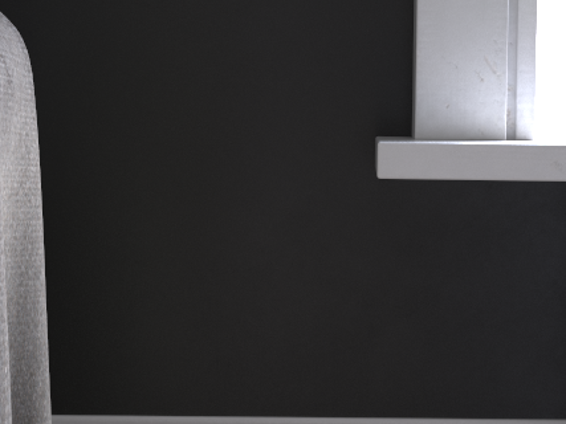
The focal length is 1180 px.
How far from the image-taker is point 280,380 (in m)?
2.48

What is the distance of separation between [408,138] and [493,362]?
513mm

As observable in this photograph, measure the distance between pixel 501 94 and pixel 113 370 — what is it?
980 millimetres

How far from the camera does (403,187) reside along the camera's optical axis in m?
2.42

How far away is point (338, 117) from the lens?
242cm

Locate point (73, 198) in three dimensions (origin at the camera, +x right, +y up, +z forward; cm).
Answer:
(-43, 3, 247)

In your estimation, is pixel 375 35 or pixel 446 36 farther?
pixel 375 35

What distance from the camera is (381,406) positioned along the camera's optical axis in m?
2.47

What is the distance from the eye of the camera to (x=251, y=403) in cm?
249

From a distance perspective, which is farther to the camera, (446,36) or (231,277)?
(231,277)

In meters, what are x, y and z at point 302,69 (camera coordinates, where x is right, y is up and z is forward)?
(0.04, 0.29, 2.41)

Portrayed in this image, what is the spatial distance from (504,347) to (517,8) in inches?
27.7

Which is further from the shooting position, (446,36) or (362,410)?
(362,410)

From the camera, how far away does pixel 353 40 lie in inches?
94.6

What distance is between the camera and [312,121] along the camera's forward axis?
95.4 inches

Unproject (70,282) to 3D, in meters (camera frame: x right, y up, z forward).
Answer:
(-0.43, -0.14, 2.49)

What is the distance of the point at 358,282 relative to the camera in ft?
8.04

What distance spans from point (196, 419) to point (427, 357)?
1.62 ft

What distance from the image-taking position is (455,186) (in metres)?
2.42

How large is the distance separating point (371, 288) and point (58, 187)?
2.22 feet

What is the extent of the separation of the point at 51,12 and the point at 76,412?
0.83 meters
